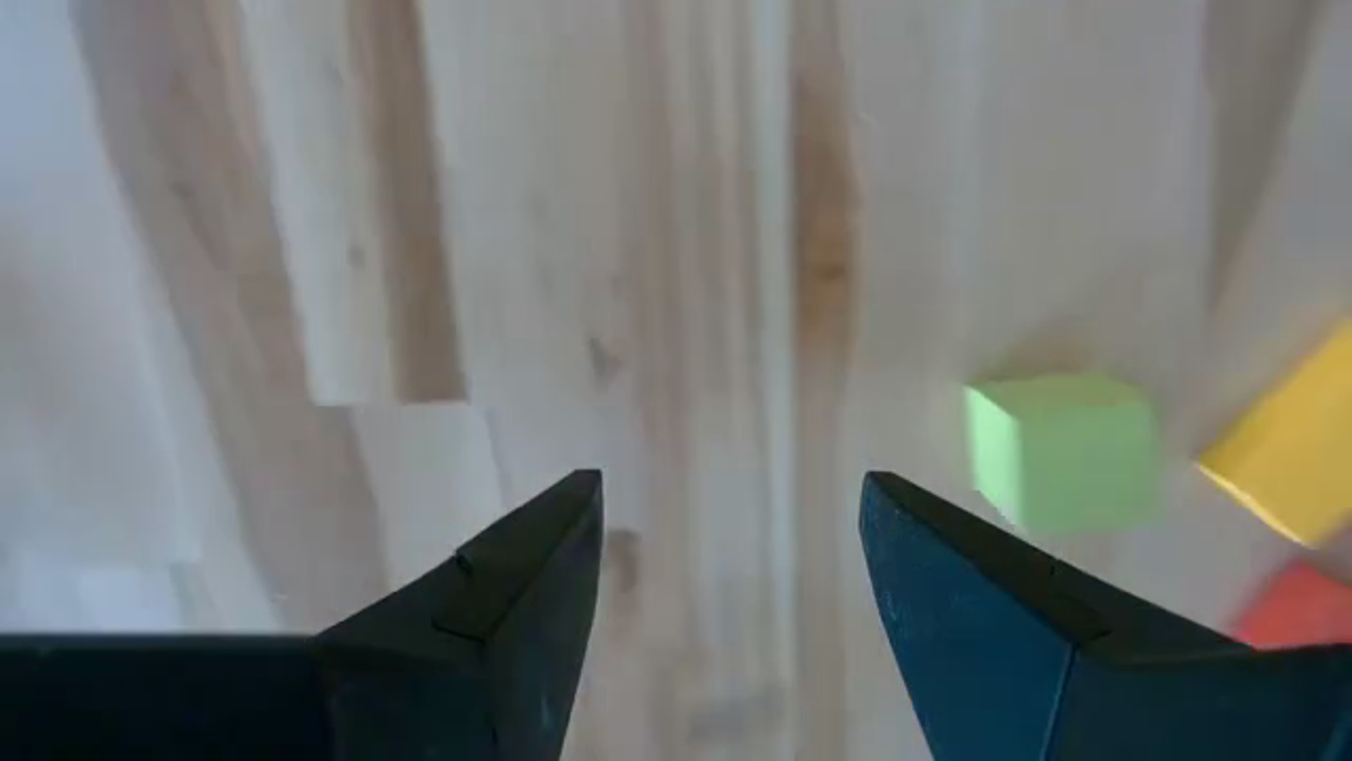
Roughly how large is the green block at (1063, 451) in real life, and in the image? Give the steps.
Actual span ≈ 3.8 cm
Endpoints: (1055, 376), (1072, 531)
Apparent span = √((1072 − 1055)² + (531 − 376)²) = 156 px
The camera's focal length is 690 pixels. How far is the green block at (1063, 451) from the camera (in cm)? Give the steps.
Distance = focal length × actual span / apparent span = 690 × 3.8 / 156 = 16.8 cm
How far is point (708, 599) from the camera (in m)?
0.197
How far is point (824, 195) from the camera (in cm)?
16.8
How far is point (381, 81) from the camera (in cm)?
16.6
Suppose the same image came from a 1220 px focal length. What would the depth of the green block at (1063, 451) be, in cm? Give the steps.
Distance = focal length × actual span / apparent span = 1220 × 3.8 / 156 = 29.7 cm
